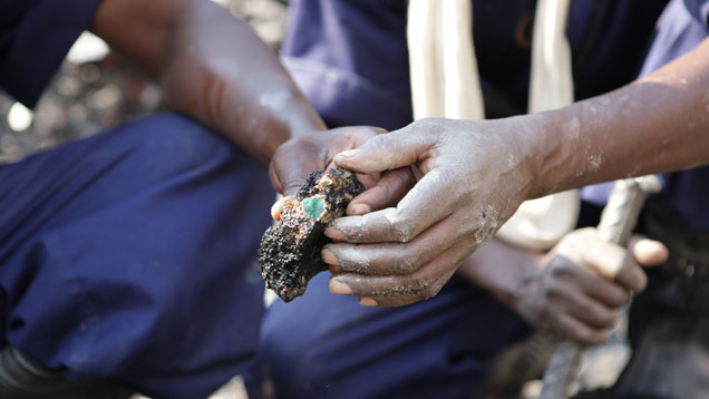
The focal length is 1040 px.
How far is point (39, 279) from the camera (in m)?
0.80
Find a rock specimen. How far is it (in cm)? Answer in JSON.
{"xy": [304, 232], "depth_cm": 69.7}
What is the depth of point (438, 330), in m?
1.01
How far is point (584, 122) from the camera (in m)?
0.77
